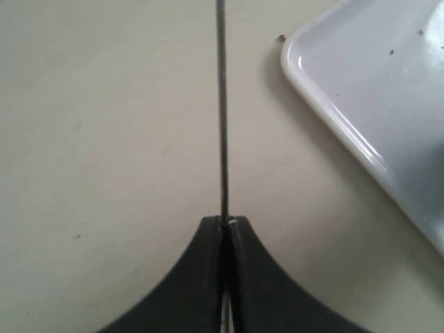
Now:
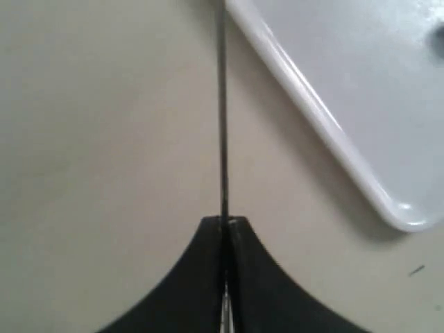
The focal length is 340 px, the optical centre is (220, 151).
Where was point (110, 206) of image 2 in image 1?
hidden
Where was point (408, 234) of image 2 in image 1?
out of view
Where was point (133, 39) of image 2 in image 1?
[252, 139]
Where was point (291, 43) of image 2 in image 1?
[380, 138]
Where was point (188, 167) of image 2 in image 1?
[293, 240]
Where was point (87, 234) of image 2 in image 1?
hidden
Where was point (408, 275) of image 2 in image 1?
out of view
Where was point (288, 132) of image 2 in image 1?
[381, 214]
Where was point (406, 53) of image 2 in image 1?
out of view
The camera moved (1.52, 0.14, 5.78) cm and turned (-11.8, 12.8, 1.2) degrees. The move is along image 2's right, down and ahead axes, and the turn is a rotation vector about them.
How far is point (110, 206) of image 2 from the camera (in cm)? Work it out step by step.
Same point in image 1: hidden, so can't triangulate
Estimated depth ≈ 18.9 cm
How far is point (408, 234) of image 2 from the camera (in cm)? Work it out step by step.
Same point in image 1: out of view, so can't triangulate
Estimated depth ≈ 23.2 cm
